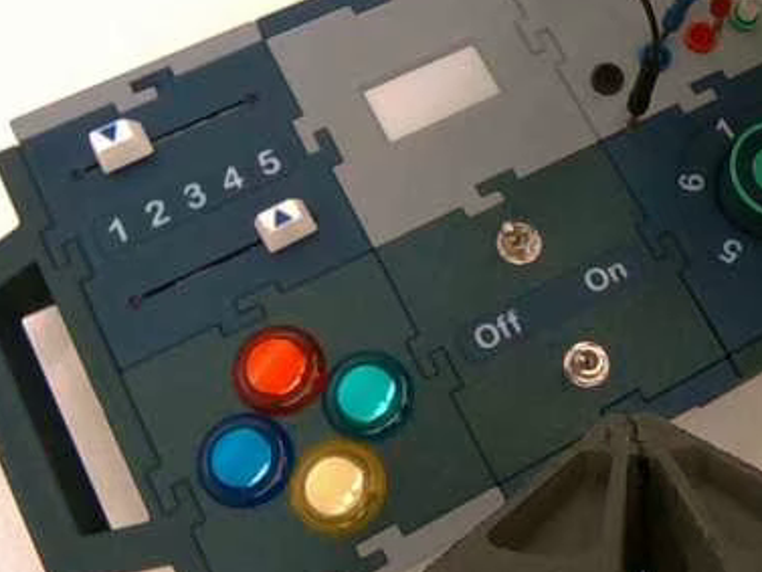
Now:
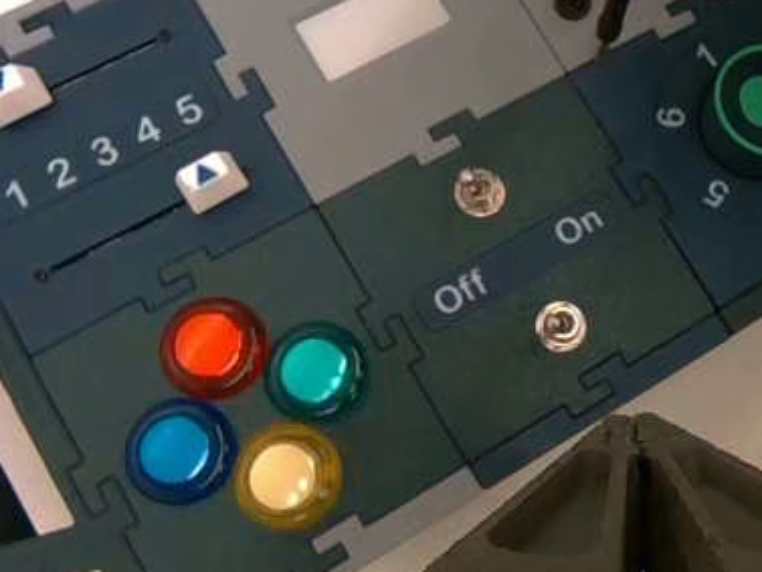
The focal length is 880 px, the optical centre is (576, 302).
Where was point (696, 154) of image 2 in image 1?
[713, 215]
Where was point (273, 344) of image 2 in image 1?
[331, 369]
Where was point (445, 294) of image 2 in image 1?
[485, 331]
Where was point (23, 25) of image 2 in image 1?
[133, 86]
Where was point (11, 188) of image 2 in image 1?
[113, 225]
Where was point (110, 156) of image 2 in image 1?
[199, 200]
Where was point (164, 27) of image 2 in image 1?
[252, 91]
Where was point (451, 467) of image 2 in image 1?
[483, 486]
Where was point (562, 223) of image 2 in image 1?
[591, 272]
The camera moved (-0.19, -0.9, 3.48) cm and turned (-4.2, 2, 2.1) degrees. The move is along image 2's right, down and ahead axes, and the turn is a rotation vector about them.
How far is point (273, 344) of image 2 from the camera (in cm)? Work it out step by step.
In image 1: (331, 369)
Lens distortion: small
Without the rotation = (331, 369) rotated by (4.2, -2, -2.1) degrees = (300, 314)
Shift in y = 314 - 344 = -30 px
Pixels from centre = 314 - 302 = 12 px
Depth = (focal length * move down - pixels from centre * move ahead) / shift = (880 * (-0.9) - 12 * 3.48) / (-30) = (-792 - 41.76) / (-30) = -833.76 / (-30) = 27.8 cm
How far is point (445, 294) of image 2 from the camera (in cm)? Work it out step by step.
In image 1: (485, 331)
Lens distortion: small
Without the rotation = (485, 331) rotated by (4.2, -2, -2.1) degrees = (454, 270)
Shift in y = 270 - 294 = -24 px
Pixels from centre = 270 - 302 = -32 px
Depth = (focal length * move down - pixels from centre * move ahead) / shift = (880 * (-0.9) - (-32) * 3.48) / (-24) = (-792 - (-111.36)) / (-24) = -680.64 / (-24) = 28.4 cm
